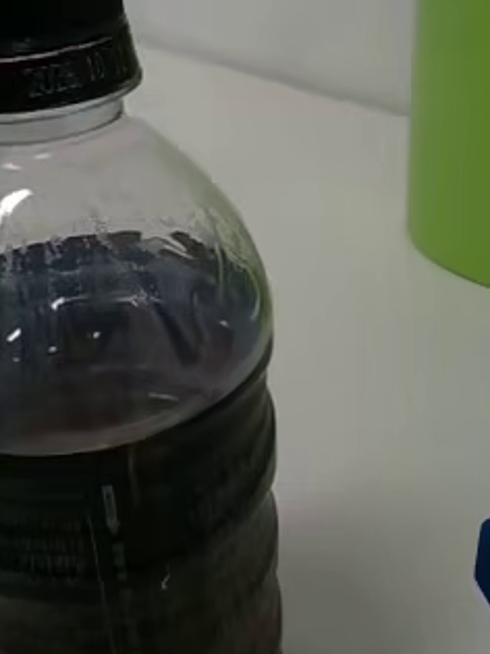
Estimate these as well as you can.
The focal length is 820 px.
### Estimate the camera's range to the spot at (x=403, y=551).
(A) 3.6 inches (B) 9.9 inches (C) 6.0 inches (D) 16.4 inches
B

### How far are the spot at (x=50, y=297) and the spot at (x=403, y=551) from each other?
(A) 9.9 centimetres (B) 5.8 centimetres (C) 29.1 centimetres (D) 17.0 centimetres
D

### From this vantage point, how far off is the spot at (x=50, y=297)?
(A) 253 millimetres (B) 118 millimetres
B

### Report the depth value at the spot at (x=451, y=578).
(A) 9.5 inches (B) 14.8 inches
A

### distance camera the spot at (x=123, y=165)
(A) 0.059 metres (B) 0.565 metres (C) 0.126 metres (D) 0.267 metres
C

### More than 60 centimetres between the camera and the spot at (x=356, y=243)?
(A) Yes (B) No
B

